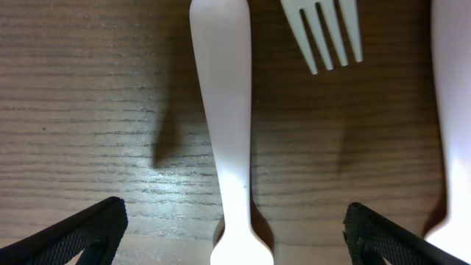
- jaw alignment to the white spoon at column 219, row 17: Left: 0.5cm, then up: 7.3cm.
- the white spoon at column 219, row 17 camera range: 9.1cm.
